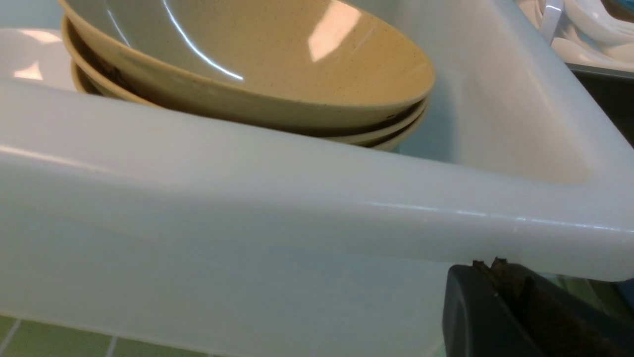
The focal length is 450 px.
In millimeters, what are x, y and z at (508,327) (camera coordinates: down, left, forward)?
(27, -36, 85)

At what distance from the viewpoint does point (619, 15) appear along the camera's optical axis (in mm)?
527

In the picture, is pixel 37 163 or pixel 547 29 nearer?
pixel 37 163

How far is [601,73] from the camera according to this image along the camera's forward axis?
37.3 cm

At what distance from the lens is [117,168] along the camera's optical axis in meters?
0.101

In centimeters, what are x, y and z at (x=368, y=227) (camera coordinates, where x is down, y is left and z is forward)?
(1.0, -1.2, 10.4)

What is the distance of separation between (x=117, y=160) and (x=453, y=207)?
8.0 cm

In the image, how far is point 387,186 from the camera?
0.110 m

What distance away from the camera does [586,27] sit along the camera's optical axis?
1.464 feet

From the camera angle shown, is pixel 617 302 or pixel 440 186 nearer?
pixel 440 186

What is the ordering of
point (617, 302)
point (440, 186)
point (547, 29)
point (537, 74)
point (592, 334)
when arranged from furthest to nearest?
point (547, 29), point (617, 302), point (537, 74), point (440, 186), point (592, 334)

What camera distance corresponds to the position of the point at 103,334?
21.5 cm

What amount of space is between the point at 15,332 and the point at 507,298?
223 mm

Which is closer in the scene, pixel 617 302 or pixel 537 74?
pixel 537 74

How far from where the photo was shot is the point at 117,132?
4.33 inches

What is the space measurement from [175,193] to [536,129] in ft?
0.419

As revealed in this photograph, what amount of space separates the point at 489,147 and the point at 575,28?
13.84 inches

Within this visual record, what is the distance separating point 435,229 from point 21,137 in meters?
0.098

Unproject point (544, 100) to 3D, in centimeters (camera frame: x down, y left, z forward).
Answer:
(-3.0, -8.1, 16.1)

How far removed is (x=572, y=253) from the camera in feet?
0.386

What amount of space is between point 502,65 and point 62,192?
17.4 cm

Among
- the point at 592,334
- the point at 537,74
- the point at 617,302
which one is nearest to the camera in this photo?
the point at 592,334

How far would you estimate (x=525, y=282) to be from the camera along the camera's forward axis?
0.335 feet
